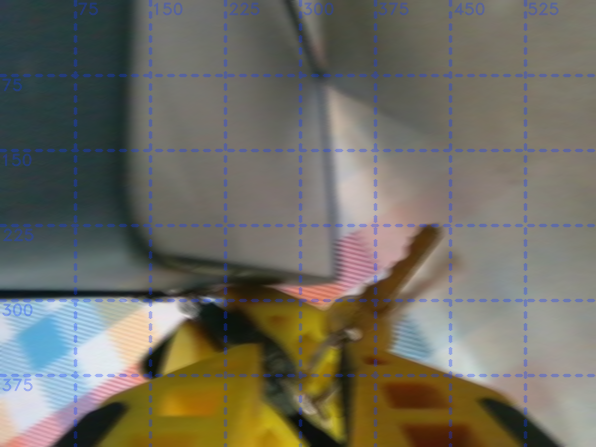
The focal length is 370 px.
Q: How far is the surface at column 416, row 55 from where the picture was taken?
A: 10.8 cm.
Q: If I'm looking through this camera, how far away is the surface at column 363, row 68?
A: 15.4 cm.
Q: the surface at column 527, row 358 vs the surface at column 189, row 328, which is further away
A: The surface at column 527, row 358.
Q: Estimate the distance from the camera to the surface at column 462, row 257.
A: 17.6 cm.
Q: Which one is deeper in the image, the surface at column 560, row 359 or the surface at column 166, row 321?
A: The surface at column 166, row 321.
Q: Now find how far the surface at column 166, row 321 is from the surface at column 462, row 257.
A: 64.8 cm.
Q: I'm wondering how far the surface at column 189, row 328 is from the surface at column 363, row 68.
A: 12.3 cm.
